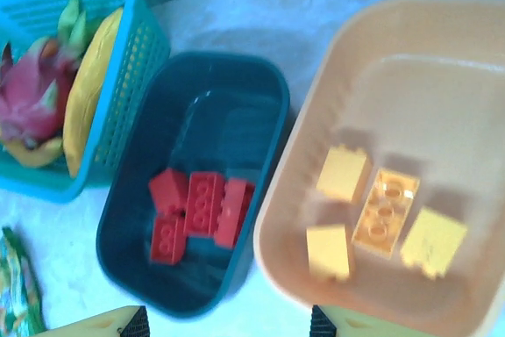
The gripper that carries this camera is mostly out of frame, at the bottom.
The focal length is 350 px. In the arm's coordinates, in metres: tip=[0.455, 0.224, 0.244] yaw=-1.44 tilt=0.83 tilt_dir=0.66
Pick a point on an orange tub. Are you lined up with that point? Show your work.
Orange tub: at (438, 83)
Spot straight below the gripper: (361, 291)
Gap right in the image: about 0.080 m
Gap up in the image: about 0.170 m
Image right, in the arm's axes = (cos(yaw), sin(yaw)) = (cos(-1.44), sin(-1.44)) = (0.130, -0.991)
Image up, in the arm's axes = (-sin(yaw), cos(yaw)) = (0.991, 0.130)
Move = gap right * image right + gap up * image up = 0.080 * (0.130, -0.991) + 0.170 * (0.991, 0.130) = (0.179, -0.057) m
Target = tip + move = (0.455, 0.224) + (0.179, -0.057) = (0.634, 0.167) m
Length of the move = sqrt(0.179^2 + (-0.057)^2) = 0.188 m
Lined up (within 0.02 m)? 0.188 >= 0.02, so no
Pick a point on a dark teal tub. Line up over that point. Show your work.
Dark teal tub: at (210, 101)
Spot straight below the gripper: (361, 291)
Gap right in the image: about -0.144 m
Gap up in the image: about 0.211 m
Image right, in the arm's axes = (cos(yaw), sin(yaw)) = (cos(-1.44), sin(-1.44)) = (0.130, -0.991)
Image up, in the arm's axes = (-sin(yaw), cos(yaw)) = (0.991, 0.130)
Move = gap right * image right + gap up * image up = -0.144 * (0.130, -0.991) + 0.211 * (0.991, 0.130) = (0.190, 0.170) m
Target = tip + move = (0.455, 0.224) + (0.190, 0.170) = (0.645, 0.394) m
Length of the move = sqrt(0.190^2 + 0.170^2) = 0.255 m
Lined up already (within 0.02 m)? 0.255 >= 0.02, so no
